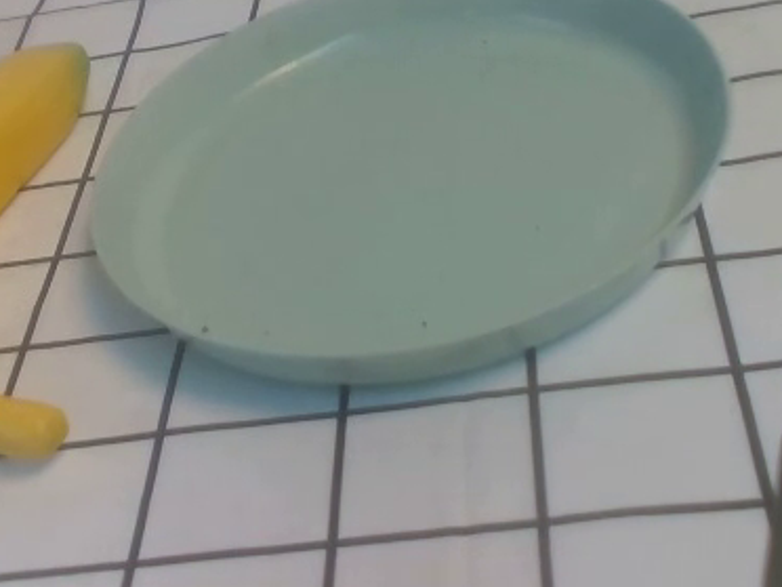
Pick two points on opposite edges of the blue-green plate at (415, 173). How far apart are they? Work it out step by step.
Real size ≈ 19.3 cm
Edges: (96, 235), (726, 117)
Size in pixels = sqrt((726 - 96)^2 + (235 - 117)^2) = 641 px
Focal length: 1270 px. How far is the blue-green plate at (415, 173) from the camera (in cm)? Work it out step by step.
Distance from the camera = focal length * real size / size in pixels = 1270 * 19.3 / 641 = 38.2 cm
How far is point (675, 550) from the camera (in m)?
0.28
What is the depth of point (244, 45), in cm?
46.0
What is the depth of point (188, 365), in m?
0.37
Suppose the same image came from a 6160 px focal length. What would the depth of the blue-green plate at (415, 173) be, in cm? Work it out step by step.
Distance from the camera = focal length * real size / size in pixels = 6160 * 19.3 / 641 = 185.5 cm
